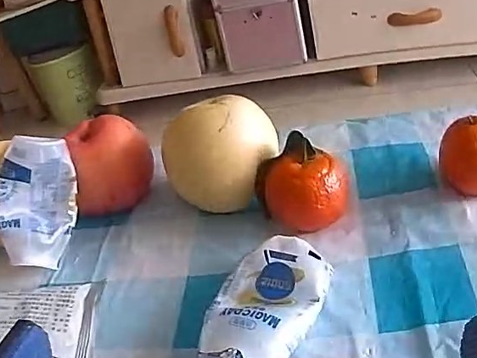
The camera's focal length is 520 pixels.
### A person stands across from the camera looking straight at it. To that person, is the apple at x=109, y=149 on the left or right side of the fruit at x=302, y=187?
right

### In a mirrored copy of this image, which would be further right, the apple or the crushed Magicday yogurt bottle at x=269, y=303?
the apple

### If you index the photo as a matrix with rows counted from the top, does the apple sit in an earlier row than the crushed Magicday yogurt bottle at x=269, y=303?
yes

